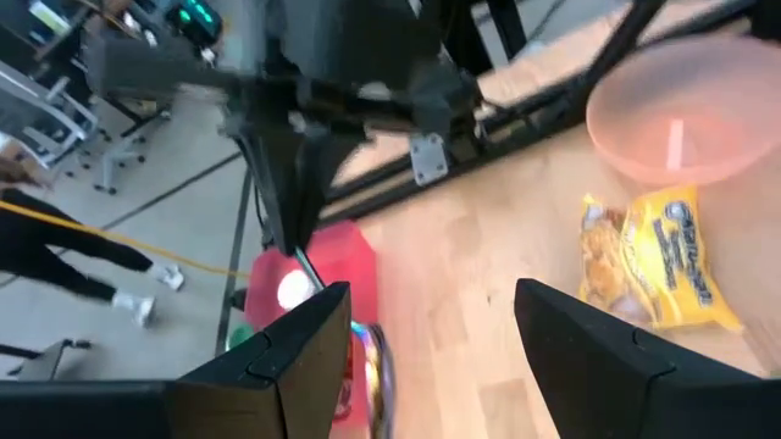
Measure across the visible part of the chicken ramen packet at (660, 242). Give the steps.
True span ≈ 12.8 cm
Edge pixels: (659, 328), (662, 190)
Span in the image = √((662 - 659)² + (328 - 190)²) = 138 px
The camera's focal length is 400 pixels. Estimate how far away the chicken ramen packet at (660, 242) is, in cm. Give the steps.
Distance from the camera = focal length · true span / span in the image = 400 · 12.8 / 138 = 37.1 cm
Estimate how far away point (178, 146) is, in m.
3.31
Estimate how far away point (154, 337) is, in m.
2.19
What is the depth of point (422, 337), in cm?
47.2
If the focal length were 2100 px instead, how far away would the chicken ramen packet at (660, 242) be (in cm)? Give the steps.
Distance from the camera = focal length · true span / span in the image = 2100 · 12.8 / 138 = 194.8 cm
